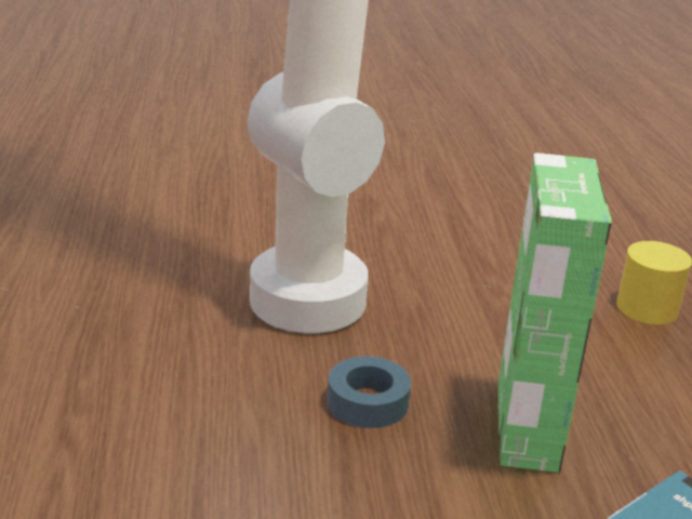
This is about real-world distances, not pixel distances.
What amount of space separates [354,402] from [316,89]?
210 mm

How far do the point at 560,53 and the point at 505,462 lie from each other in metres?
0.951

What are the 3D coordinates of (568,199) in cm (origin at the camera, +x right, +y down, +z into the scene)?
(12.4, -3.4, 54.3)

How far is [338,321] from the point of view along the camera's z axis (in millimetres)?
726

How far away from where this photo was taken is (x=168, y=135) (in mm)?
1059

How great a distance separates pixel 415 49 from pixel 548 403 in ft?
2.987

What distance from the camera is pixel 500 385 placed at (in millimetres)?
667

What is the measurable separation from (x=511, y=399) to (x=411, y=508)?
0.289ft

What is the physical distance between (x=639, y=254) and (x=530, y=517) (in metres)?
0.279

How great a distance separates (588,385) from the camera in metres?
0.689

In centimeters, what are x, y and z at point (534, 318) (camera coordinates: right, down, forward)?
(10.8, 3.4, 55.4)

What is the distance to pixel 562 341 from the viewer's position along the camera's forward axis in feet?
1.834

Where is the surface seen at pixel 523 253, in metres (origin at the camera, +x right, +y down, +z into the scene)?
(0.110, -0.004, 0.599)

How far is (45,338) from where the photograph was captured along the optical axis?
2.310ft

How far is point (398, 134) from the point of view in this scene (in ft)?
3.610

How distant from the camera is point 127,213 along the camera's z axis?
888 millimetres

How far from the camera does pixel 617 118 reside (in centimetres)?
119.0
